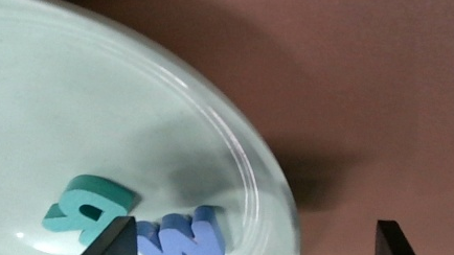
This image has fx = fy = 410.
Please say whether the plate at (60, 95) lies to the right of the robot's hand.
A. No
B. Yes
A
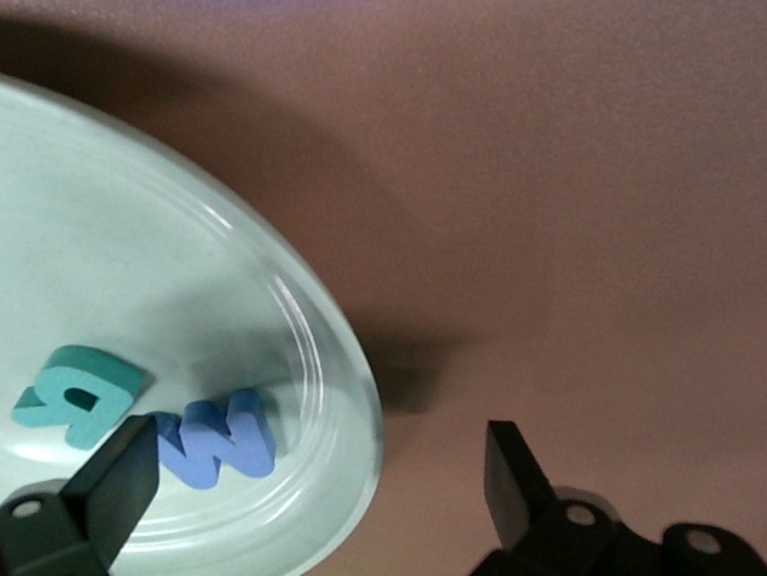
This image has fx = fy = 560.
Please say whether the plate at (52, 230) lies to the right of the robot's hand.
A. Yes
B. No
B
